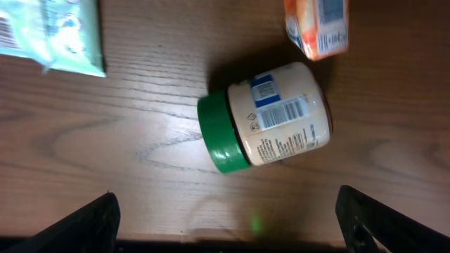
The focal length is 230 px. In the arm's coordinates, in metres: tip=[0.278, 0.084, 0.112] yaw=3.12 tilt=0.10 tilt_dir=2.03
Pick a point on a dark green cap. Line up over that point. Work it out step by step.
Dark green cap: at (214, 119)
Spot straight below the gripper: (218, 132)
Gap right in the image ≈ -0.003 m
Gap up in the image ≈ 0.007 m
Image right, in the arm's axes = (cos(yaw), sin(yaw)) = (cos(3.12), sin(3.12)) = (-1.000, 0.022)
Image up, in the arm's axes = (-sin(yaw), cos(yaw)) = (-0.022, -1.000)
Move = gap right * image right + gap up * image up = -0.003 * (-1.000, 0.022) + 0.007 * (-0.022, -1.000) = (0.003, -0.007) m
Goal = tip + move = (0.278, 0.084) + (0.003, -0.007) = (0.281, 0.077) m
Length of the move = sqrt(0.003^2 + (-0.007)^2) = 0.008 m
Already lined up (within 0.02 m)? 0.008 < 0.02, so yes
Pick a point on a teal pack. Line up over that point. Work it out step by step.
Teal pack: at (49, 27)
Spot straight below the gripper: (218, 132)
Gap right in the image ≈ -0.114 m
Gap up in the image ≈ 0.060 m
Image right, in the arm's axes = (cos(yaw), sin(yaw)) = (cos(3.12), sin(3.12)) = (-1.000, 0.022)
Image up, in the arm's axes = (-sin(yaw), cos(yaw)) = (-0.022, -1.000)
Move = gap right * image right + gap up * image up = -0.114 * (-1.000, 0.022) + 0.060 * (-0.022, -1.000) = (0.113, -0.063) m
Goal = tip + move = (0.278, 0.084) + (0.113, -0.063) = (0.391, 0.021) m
Length of the move = sqrt(0.113^2 + (-0.063)^2) = 0.129 m
Already lined up (within 0.02 m)? 0.129 >= 0.02, so no
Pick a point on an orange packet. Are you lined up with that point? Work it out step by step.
Orange packet: at (316, 17)
Spot straight below the gripper: (218, 132)
Gap right in the image ≈ 0.055 m
Gap up in the image ≈ 0.068 m
Image right, in the arm's axes = (cos(yaw), sin(yaw)) = (cos(3.12), sin(3.12)) = (-1.000, 0.022)
Image up, in the arm's axes = (-sin(yaw), cos(yaw)) = (-0.022, -1.000)
Move = gap right * image right + gap up * image up = 0.055 * (-1.000, 0.022) + 0.068 * (-0.022, -1.000) = (-0.056, -0.067) m
Goal = tip + move = (0.278, 0.084) + (-0.056, -0.067) = (0.222, 0.017) m
Length of the move = sqrt((-0.056)^2 + (-0.067)^2) = 0.087 m
Lined up (within 0.02 m)? 0.087 >= 0.02, so no
